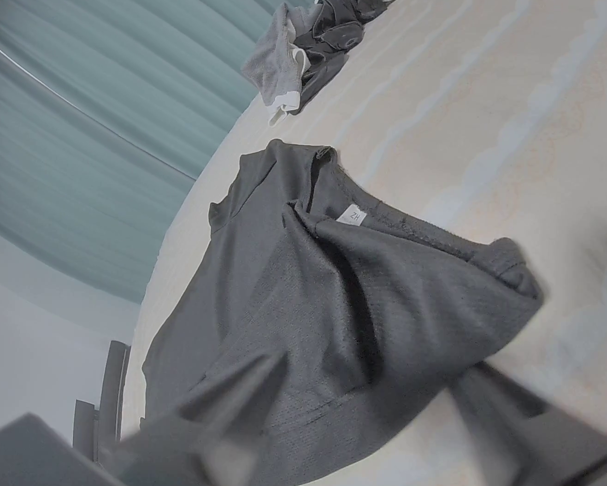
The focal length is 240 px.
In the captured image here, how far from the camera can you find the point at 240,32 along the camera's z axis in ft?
3.786

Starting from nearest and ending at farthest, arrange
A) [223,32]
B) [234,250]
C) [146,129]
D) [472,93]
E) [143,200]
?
[472,93]
[234,250]
[223,32]
[146,129]
[143,200]

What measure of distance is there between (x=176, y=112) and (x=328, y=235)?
1.739 metres

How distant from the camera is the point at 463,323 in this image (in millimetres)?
82

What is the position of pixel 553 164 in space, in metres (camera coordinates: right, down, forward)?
(0.102, -0.032, 0.062)

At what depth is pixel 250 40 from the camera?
1.195 meters

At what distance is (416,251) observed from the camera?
0.359 feet

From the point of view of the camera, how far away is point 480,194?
0.287ft

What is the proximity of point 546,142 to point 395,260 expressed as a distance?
3.71 inches

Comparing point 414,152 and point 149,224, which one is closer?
point 414,152

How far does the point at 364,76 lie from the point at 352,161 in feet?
0.474

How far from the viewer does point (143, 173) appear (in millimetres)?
1599

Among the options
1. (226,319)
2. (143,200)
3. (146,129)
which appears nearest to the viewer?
(226,319)

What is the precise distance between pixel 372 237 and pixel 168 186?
1947 mm

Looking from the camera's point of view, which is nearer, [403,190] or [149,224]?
[403,190]

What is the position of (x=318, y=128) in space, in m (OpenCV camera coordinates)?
(0.014, -0.133, 0.262)

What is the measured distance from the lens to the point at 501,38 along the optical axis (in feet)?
0.324

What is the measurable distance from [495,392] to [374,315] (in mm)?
68

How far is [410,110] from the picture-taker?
149 millimetres

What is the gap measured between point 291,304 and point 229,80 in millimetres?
1644

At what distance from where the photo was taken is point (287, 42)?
318 millimetres

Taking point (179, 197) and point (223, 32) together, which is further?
point (179, 197)

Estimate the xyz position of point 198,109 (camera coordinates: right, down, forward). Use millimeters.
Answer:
(-719, -846, 1412)
